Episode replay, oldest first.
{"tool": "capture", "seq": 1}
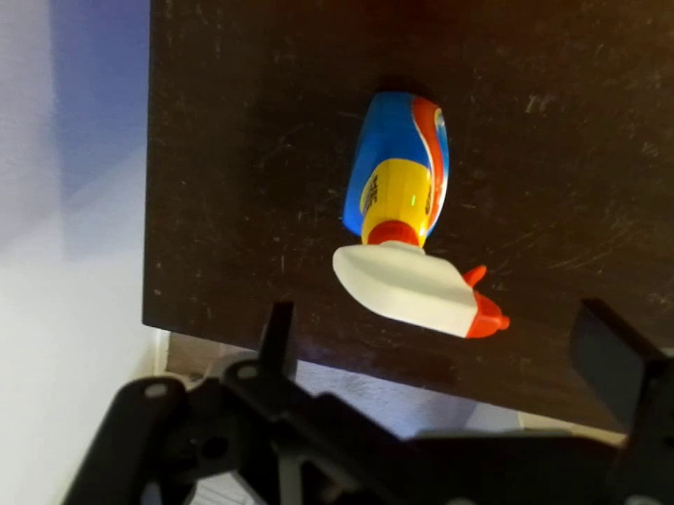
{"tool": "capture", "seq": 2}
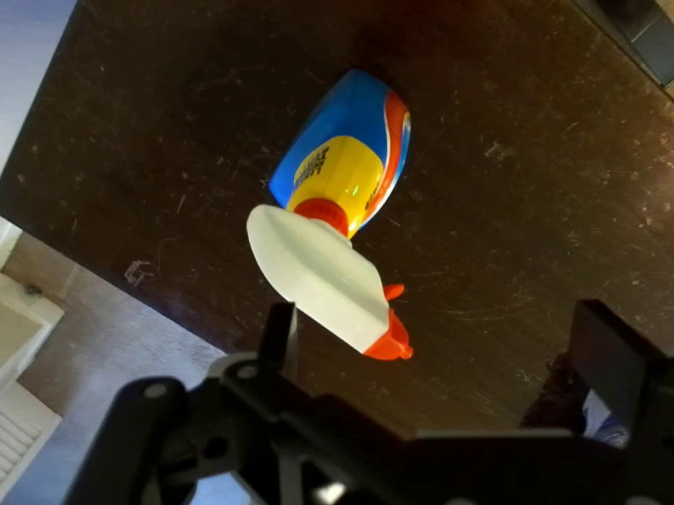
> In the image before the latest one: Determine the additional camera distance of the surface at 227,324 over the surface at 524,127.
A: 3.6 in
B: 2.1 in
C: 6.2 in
C
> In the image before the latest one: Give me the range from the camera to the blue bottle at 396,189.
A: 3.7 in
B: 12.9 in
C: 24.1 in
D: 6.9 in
B
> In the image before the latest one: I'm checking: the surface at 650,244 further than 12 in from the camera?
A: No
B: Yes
B
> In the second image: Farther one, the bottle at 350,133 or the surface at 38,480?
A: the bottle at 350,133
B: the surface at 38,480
B
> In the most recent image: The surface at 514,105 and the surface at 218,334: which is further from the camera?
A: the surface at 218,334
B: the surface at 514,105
A
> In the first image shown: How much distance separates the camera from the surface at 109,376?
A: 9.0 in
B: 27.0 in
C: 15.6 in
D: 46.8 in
D
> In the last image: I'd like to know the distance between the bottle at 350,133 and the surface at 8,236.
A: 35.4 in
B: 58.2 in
B
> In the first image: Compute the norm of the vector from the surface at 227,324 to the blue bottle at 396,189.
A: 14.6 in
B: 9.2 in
A
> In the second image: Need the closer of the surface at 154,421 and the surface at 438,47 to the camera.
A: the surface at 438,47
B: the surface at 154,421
B
